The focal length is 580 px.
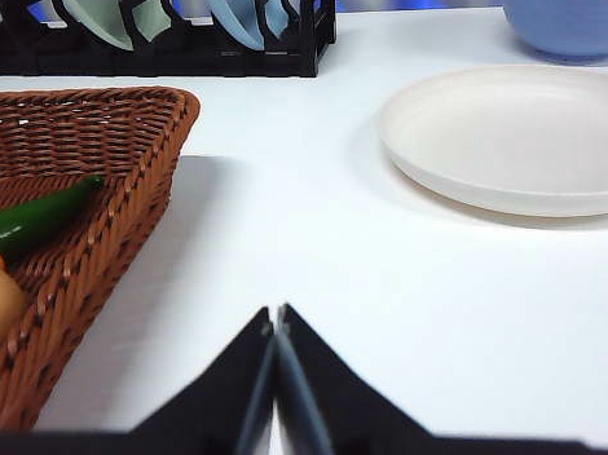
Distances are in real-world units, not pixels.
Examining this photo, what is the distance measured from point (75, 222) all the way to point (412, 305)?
0.199 metres

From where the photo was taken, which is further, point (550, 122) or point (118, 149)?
point (550, 122)

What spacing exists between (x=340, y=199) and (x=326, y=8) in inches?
12.14

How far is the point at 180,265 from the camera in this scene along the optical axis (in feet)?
1.069

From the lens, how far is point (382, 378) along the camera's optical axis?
0.253 meters

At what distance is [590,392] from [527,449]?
0.209 meters

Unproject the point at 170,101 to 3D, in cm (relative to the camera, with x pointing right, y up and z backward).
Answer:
(-8.6, 8.1, -36.9)

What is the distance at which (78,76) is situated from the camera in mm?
604

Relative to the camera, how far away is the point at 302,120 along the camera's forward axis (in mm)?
477

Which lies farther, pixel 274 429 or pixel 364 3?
pixel 364 3

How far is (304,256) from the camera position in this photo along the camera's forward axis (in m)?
0.326

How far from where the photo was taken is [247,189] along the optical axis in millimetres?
392

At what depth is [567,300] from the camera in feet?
0.935

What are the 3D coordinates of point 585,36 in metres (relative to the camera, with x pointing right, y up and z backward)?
(0.236, 0.161, -0.499)

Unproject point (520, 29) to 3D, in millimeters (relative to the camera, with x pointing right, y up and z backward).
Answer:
(197, 181, -537)

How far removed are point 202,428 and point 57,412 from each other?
19.7 cm

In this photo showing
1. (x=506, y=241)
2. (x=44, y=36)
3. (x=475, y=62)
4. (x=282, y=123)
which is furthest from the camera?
(x=44, y=36)

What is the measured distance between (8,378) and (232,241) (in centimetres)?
16.6

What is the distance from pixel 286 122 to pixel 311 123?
0.021 metres

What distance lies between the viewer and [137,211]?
27.7 centimetres

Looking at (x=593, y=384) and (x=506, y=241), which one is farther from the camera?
(x=506, y=241)

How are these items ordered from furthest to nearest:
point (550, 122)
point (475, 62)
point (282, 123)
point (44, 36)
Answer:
1. point (44, 36)
2. point (475, 62)
3. point (282, 123)
4. point (550, 122)

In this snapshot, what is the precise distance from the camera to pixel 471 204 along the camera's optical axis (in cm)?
34.0
